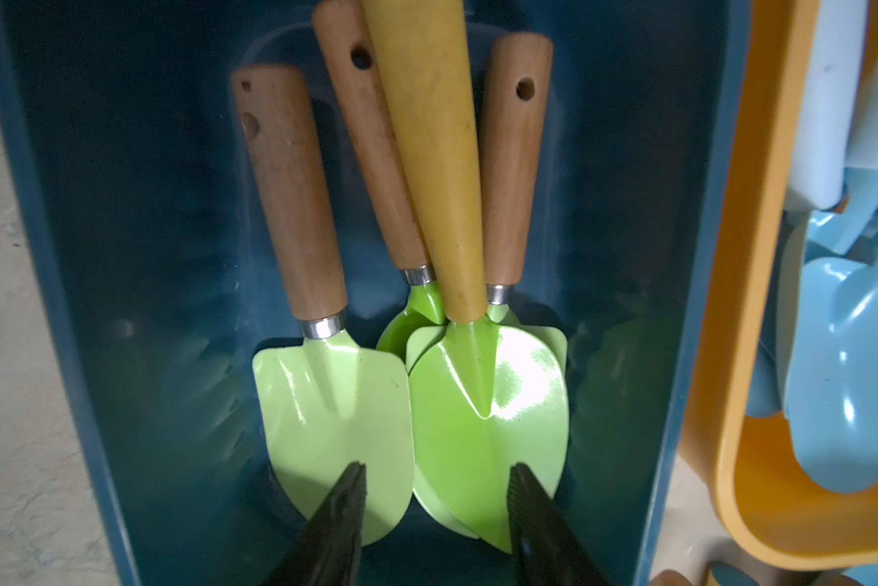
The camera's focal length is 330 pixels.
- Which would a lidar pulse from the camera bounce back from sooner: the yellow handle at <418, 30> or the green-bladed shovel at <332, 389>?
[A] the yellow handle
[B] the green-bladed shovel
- [A] the yellow handle
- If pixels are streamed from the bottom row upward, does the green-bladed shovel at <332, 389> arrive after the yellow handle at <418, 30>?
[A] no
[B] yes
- [A] no
